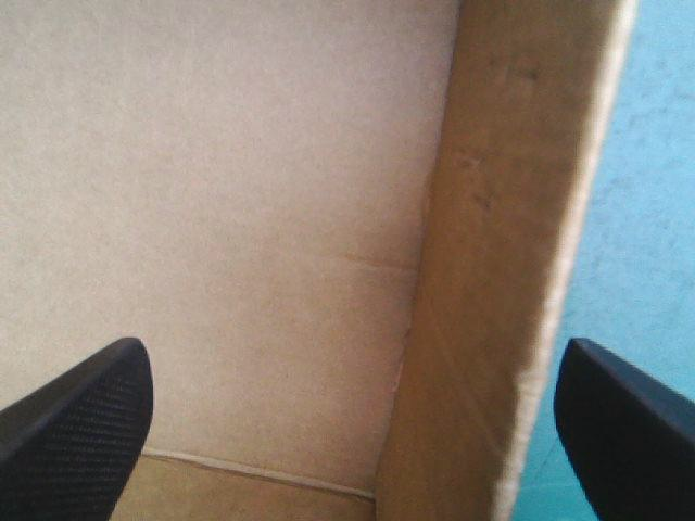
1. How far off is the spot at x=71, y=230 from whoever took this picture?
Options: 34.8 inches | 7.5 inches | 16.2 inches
7.5 inches
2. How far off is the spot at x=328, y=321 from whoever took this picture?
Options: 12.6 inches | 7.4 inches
7.4 inches
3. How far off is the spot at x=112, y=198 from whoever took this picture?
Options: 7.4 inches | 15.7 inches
7.4 inches
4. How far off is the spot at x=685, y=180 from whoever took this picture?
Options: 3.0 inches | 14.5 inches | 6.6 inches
6.6 inches
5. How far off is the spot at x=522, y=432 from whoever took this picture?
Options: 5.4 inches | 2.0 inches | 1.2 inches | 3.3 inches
3.3 inches
